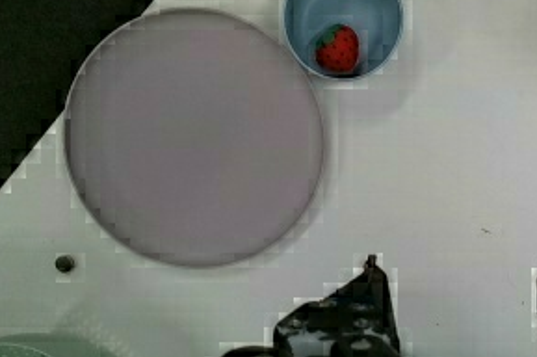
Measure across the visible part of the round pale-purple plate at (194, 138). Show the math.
Actual span ≈ 23.1 cm
Opposite edges: (65, 138), (324, 138)
Span in pixels = 324 - 65 = 259 px
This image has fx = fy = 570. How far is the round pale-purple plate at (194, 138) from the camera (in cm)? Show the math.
Depth = focal length × actual span / span in pixels = 570 × 23.1 / 259 = 50.8 cm
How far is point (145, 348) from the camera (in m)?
0.548
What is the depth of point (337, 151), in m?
0.554
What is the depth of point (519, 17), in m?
0.564
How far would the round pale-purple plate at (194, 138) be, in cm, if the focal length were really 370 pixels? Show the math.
Depth = focal length × actual span / span in pixels = 370 × 23.1 / 259 = 33.0 cm
